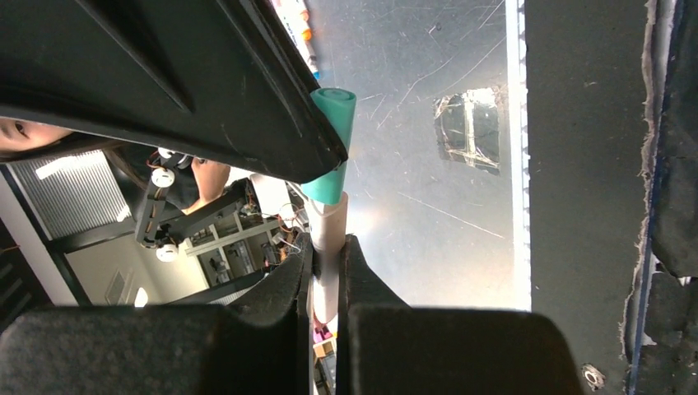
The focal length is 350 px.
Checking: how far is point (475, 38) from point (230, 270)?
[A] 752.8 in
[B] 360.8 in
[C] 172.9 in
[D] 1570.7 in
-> [C] 172.9 in
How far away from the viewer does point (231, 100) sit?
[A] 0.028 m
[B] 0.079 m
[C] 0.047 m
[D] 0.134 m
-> [B] 0.079 m
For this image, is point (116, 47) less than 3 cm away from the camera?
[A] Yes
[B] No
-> [B] No
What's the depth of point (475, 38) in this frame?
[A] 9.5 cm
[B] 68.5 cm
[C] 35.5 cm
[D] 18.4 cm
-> [D] 18.4 cm
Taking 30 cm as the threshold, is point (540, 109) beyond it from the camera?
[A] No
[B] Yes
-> [A] No
